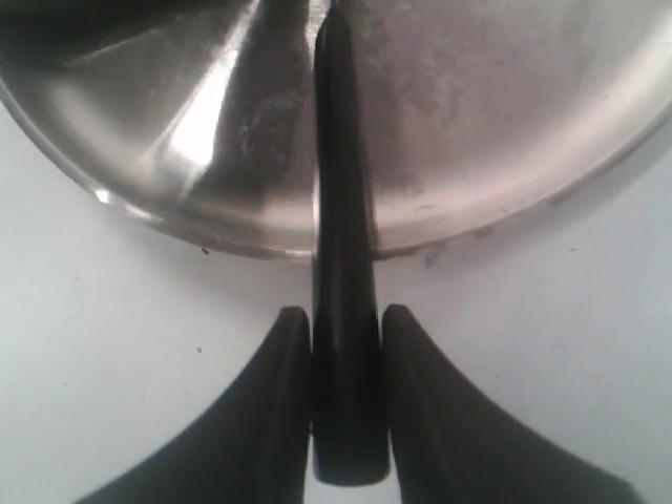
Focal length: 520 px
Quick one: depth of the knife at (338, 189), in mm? Looks like 138mm.
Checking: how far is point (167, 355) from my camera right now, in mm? I'd say 166mm.
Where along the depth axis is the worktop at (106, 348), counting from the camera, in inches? The camera is 6.6in from the worktop at (106, 348).
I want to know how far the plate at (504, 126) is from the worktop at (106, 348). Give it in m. They're about 0.144m apart.
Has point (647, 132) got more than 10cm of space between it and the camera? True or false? true
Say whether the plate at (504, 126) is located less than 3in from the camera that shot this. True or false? false
